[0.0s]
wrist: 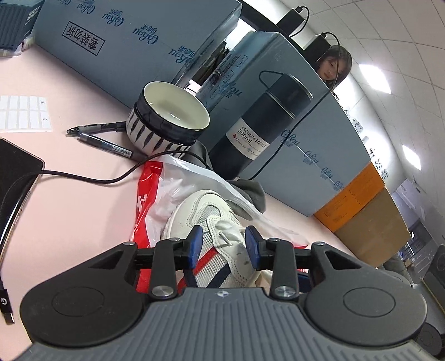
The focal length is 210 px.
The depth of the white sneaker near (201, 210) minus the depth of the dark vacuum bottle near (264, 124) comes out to -4 in.
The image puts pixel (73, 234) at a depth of 6 in.
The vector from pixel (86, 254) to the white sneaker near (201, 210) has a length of 5 in.
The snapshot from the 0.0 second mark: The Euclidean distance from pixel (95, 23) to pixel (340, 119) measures 23 in.
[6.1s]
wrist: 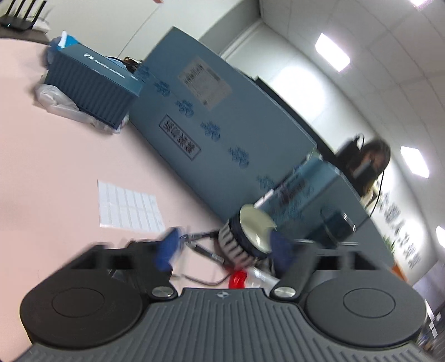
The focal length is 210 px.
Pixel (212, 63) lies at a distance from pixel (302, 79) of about 157 in.
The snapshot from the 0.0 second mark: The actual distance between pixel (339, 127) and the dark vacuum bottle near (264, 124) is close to 10 in.
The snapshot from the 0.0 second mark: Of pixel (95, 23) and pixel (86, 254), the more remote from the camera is pixel (95, 23).
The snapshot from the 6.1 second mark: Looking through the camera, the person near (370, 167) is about 18 in away.
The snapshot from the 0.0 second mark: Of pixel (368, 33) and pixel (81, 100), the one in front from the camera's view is pixel (81, 100).
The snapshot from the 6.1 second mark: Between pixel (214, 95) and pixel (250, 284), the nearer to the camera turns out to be pixel (250, 284).
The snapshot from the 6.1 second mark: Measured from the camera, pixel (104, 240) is 9 in away.
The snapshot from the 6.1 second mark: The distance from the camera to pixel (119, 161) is 15 in.
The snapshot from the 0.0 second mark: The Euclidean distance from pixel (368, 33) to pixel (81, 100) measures 128 in.
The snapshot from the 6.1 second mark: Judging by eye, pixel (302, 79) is 142 in from the camera.
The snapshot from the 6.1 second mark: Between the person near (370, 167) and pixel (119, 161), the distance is 24 in.
